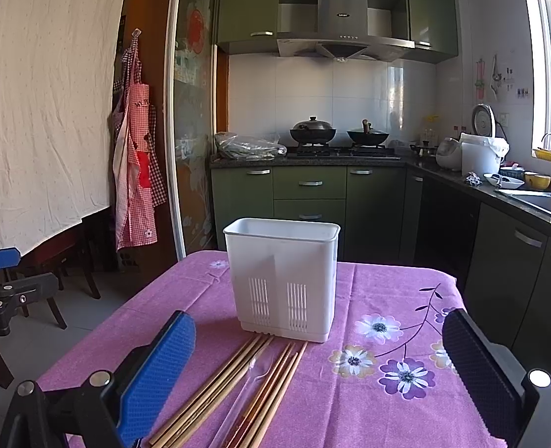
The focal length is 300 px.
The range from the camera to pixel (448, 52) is 67 in.
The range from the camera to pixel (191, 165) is 66 in.
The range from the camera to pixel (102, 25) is 41 in.
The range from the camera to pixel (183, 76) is 58 in.
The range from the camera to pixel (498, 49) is 51 in.
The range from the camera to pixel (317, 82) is 88 in.
